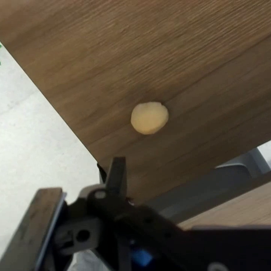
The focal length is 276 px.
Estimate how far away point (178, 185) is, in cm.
45.8
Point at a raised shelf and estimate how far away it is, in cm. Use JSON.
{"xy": [246, 207], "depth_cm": 32.1}
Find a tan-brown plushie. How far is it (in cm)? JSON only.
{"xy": [150, 118], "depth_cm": 36.2}
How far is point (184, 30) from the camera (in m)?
0.35
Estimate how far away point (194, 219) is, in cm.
32.4
